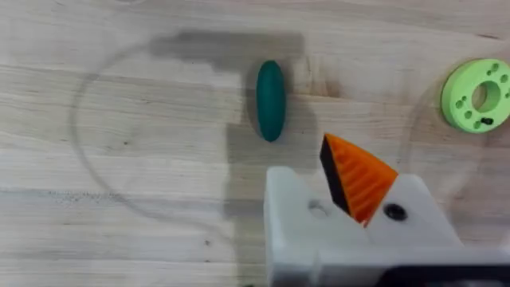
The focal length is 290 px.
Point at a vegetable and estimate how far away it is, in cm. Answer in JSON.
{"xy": [271, 100], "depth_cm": 31.6}
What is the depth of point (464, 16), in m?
0.36
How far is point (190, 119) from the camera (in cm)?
34.3
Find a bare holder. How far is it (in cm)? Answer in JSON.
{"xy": [453, 97], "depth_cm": 35.8}
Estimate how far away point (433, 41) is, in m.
0.36
